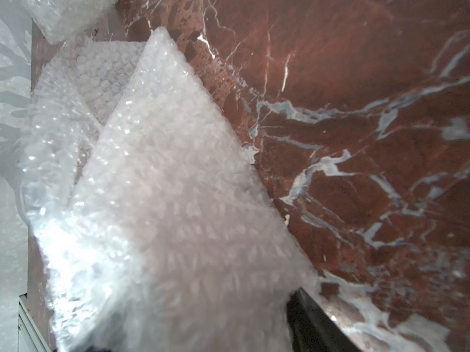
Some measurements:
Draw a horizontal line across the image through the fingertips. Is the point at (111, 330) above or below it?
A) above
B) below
B
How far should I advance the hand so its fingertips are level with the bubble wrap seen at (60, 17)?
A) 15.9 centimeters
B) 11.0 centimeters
A
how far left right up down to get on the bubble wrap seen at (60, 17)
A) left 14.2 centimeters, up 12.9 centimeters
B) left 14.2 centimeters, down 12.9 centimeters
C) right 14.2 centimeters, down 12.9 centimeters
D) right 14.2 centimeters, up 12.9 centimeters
A
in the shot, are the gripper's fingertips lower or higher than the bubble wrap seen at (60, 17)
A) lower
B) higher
A
